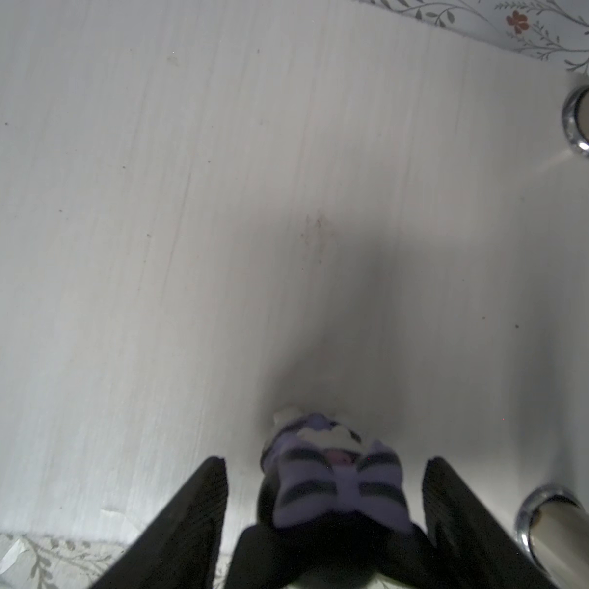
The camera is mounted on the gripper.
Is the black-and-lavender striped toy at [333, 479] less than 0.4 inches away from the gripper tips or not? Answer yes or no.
no
